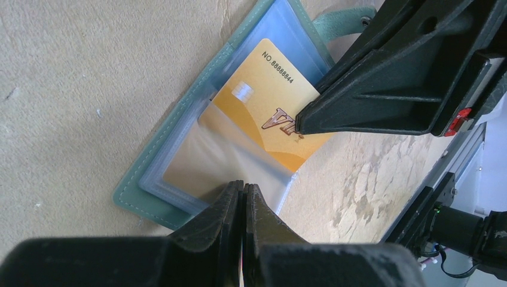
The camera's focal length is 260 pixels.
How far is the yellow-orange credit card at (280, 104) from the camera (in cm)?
15.4
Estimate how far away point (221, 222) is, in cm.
8.6
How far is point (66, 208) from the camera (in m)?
0.114
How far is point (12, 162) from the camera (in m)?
0.100
